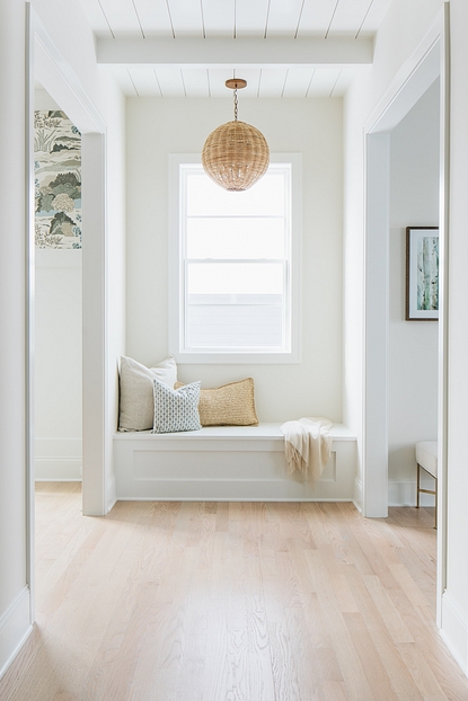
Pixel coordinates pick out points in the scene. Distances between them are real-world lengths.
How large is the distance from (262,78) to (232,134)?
27.4 inches

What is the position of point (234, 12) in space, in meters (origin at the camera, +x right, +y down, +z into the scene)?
(0.00, -1.74, 3.54)

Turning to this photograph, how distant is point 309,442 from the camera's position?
4.52m

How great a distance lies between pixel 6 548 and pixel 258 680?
962 millimetres

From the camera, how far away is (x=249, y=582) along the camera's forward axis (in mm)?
3171

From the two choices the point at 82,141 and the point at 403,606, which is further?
the point at 82,141

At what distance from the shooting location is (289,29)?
3801 mm

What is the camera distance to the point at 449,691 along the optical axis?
7.36 ft

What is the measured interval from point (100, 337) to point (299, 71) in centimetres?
210

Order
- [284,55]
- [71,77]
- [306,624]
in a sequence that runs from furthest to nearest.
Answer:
[284,55], [71,77], [306,624]

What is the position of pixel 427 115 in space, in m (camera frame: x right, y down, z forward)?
(1.27, -1.54, 4.51)

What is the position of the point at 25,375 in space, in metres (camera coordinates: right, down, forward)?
(-0.79, 0.09, 2.64)

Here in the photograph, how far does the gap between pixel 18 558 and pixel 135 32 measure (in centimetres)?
286

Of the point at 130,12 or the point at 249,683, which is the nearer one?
the point at 249,683

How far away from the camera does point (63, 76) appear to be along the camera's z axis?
3.18 meters

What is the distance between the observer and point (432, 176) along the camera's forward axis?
453cm

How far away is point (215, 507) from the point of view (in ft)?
14.6

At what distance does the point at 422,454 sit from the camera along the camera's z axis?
4.38 m

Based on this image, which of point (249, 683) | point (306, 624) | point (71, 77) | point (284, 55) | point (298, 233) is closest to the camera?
point (249, 683)

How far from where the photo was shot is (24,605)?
8.52 ft

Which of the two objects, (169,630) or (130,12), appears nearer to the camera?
(169,630)

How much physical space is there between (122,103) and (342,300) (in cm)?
213

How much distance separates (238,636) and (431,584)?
1051 millimetres
